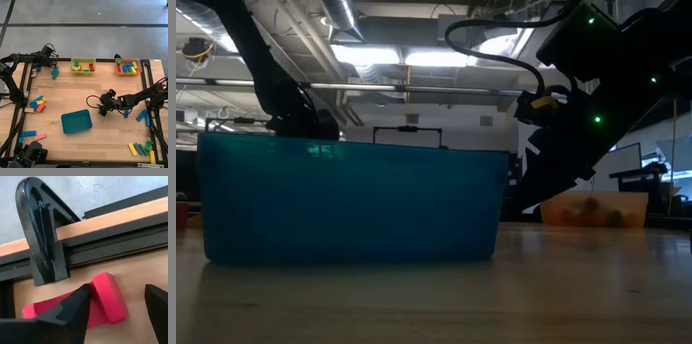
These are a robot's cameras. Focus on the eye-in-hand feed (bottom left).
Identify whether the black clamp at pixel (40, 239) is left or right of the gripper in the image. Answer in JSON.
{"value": "left"}
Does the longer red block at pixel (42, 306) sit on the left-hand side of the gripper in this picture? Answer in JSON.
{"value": true}
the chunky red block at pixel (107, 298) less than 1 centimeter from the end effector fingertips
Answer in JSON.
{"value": false}
